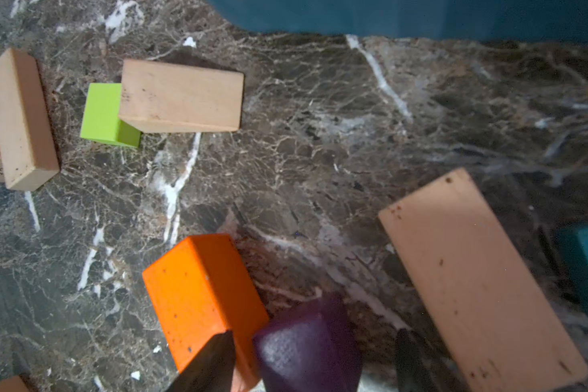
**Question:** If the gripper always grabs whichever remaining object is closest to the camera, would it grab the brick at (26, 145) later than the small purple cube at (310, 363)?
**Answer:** Yes.

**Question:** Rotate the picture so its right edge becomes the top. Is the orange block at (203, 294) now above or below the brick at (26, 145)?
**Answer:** Above.

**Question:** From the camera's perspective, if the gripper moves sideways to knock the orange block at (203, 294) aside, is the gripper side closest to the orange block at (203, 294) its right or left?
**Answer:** Left.

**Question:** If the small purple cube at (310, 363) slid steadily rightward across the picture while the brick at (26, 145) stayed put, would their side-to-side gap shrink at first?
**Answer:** No.

